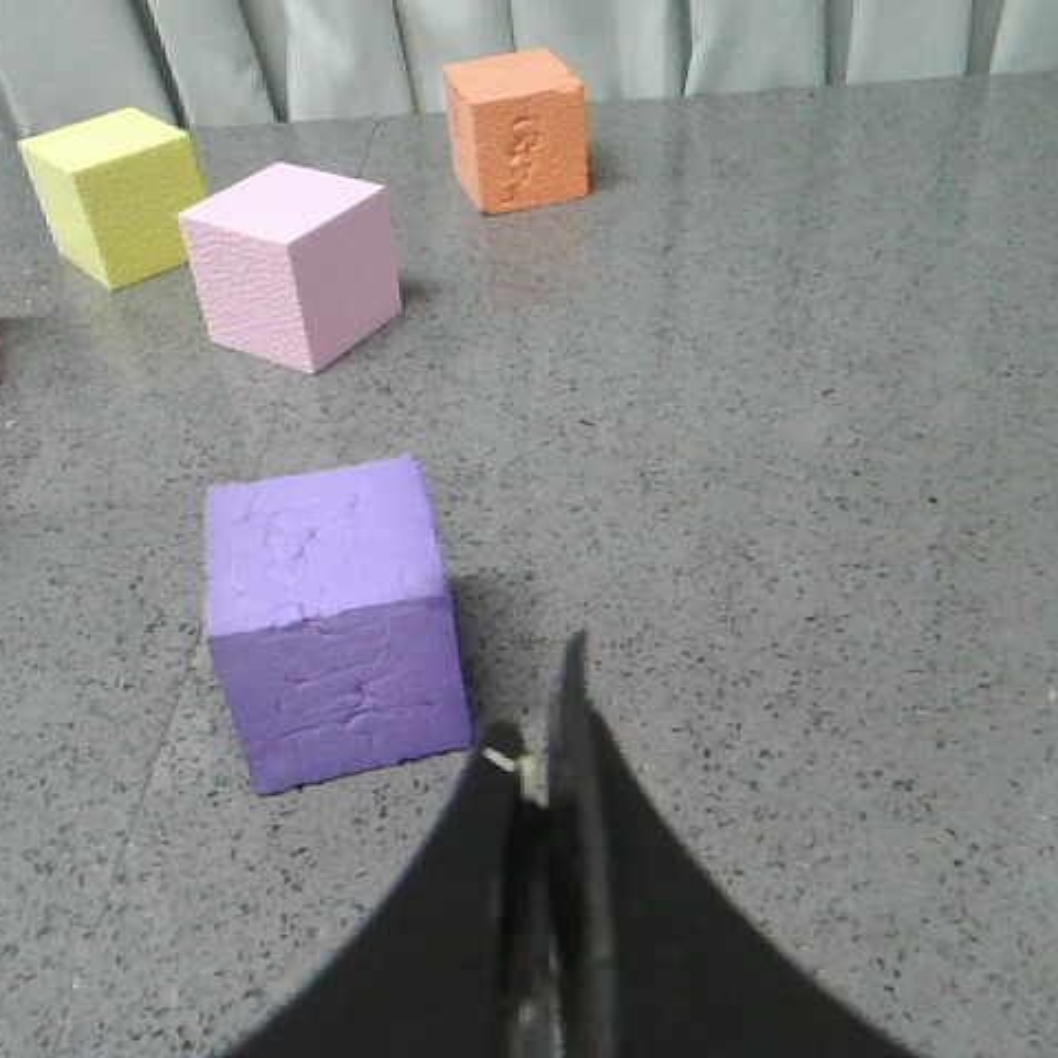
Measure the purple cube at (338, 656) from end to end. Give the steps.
Physical size ≈ 8.1 cm
Edge pixels: (296, 476), (365, 768)
Size in the image = √((365 − 296)² + (768 − 476)²) = 300 px
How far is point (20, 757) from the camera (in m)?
0.306
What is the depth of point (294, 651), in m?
0.261
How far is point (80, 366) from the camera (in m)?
0.474
